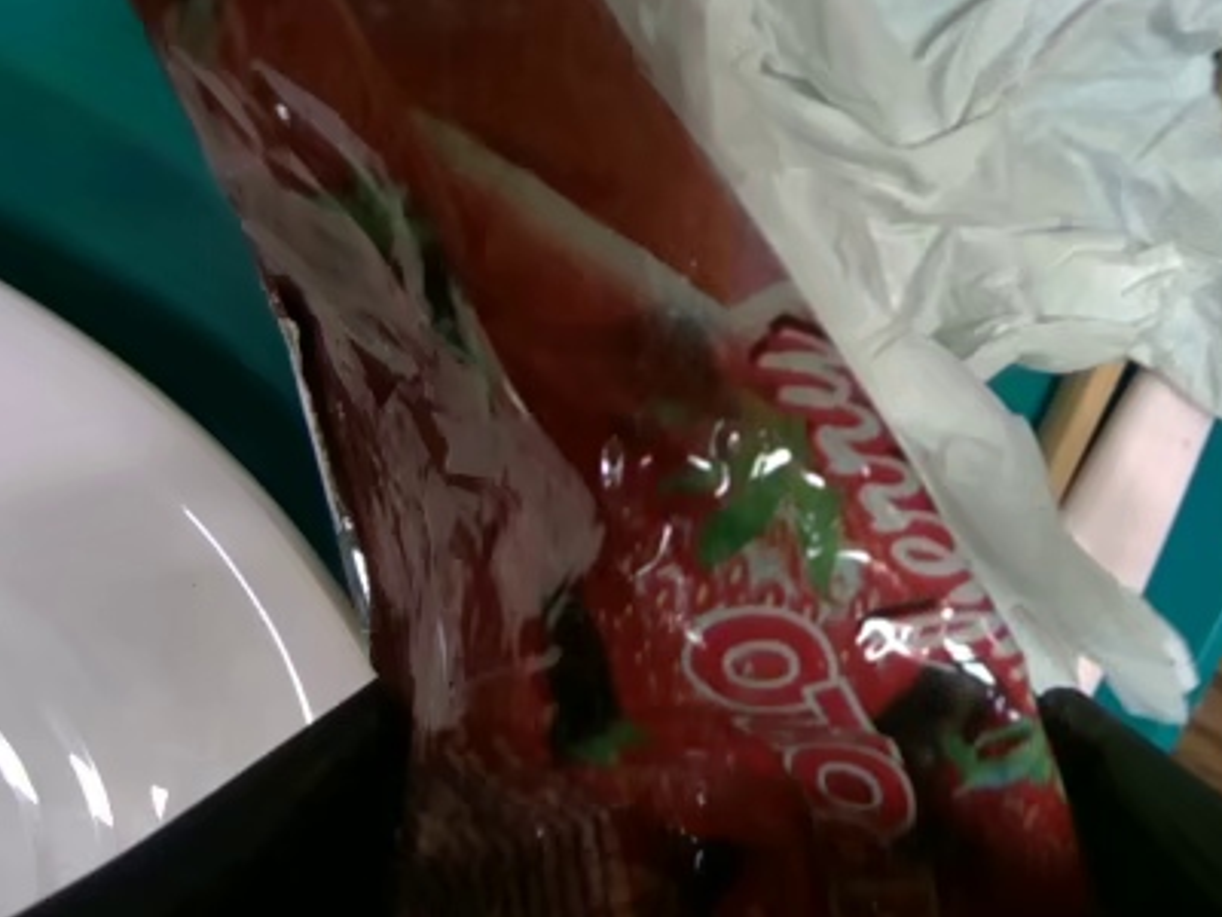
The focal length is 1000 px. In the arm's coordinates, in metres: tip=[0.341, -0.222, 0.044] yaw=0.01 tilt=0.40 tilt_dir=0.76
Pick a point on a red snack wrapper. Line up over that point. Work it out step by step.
Red snack wrapper: at (691, 649)
Where the gripper would land: (722, 731)
Gap right in the picture ≈ -0.010 m
Gap up in the picture ≈ 0.021 m
Picture right, in the arm's axes = (cos(yaw), sin(yaw)) = (cos(0.01), sin(0.01)) = (1.000, 0.010)
Picture up, in the arm's axes = (-sin(yaw), cos(yaw)) = (-0.010, 1.000)
Move = gap right × picture right + gap up × picture up = -0.010 × (1.000, 0.010) + 0.021 × (-0.010, 1.000) = (-0.010, 0.021) m
Goal = tip + move = (0.341, -0.222) + (-0.010, 0.021) = (0.331, -0.201) m
Length of the move = √((-0.010)² + 0.021²) = 0.023 m
Lined up already (within 0.02 m)? 0.023 ≥ 0.02, so no
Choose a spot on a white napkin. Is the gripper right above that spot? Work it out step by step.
White napkin: at (930, 4)
Where the gripper would land: (722, 731)
Gap right in the picture ≈ 0.032 m
Gap up in the picture ≈ 0.073 m
Picture right, in the arm's axes = (cos(yaw), sin(yaw)) = (cos(0.01), sin(0.01)) = (1.000, 0.010)
Picture up, in the arm's axes = (-sin(yaw), cos(yaw)) = (-0.010, 1.000)
Move = gap right × picture right + gap up × picture up = 0.032 × (1.000, 0.010) + 0.073 × (-0.010, 1.000) = (0.031, 0.073) m
Goal = tip + move = (0.341, -0.222) + (0.031, 0.073) = (0.372, -0.149) m
Length of the move = √(0.031² + 0.073²) = 0.079 m
Lined up (within 0.02 m)? 0.079 ≥ 0.02, so no
